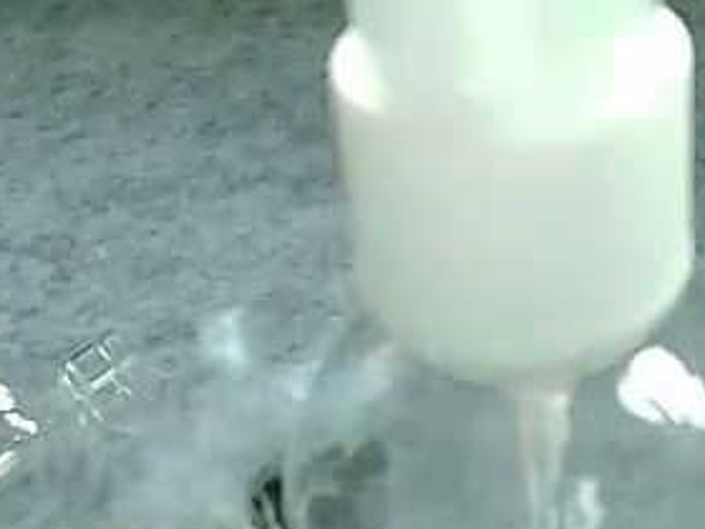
Pixel column 263, row 195 lies at roughly 317 mm from the camera.
Between pixel column 119, row 444 and pixel column 227, row 210, the one that lies farther from the camera is pixel column 227, row 210.
The depth at pixel column 157, row 210 is 327 mm.
Pixel column 167, row 46 is at a depth of 388 mm.
The range from the camera to pixel column 39, row 434 is 278 mm.
The depth at pixel column 144, row 464 is 260 mm.
The real-world distance between pixel column 119, row 444 and pixel column 39, row 434 is approximately 22 mm.
